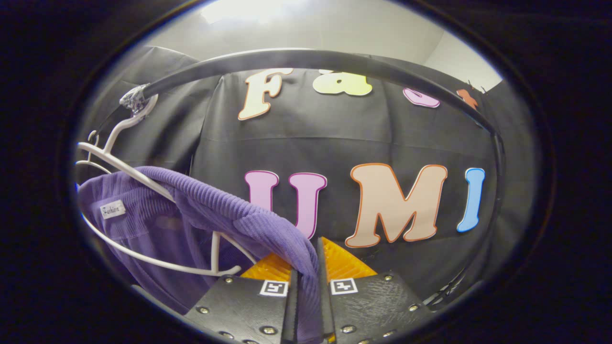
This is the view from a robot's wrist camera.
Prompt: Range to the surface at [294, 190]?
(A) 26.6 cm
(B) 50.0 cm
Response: B

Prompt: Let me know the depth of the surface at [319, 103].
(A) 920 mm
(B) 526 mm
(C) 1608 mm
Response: B

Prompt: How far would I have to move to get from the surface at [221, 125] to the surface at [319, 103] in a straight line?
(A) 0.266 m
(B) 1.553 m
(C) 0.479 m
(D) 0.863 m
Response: C

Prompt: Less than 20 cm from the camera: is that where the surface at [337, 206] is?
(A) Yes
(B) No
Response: B

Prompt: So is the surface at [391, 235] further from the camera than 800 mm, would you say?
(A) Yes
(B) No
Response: B

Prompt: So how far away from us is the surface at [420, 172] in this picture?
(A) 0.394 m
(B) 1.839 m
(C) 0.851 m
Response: A

